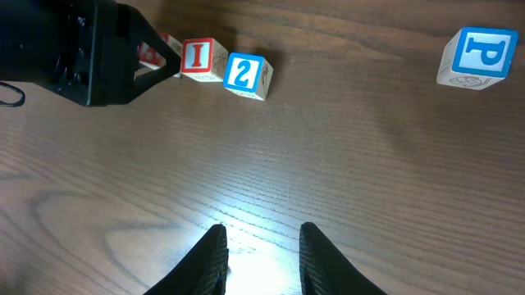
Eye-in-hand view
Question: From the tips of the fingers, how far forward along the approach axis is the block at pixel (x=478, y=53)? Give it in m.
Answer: 0.101 metres

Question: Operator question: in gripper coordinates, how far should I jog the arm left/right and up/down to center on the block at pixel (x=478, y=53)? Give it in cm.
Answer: Right by 13.5 centimetres; up by 5.6 centimetres

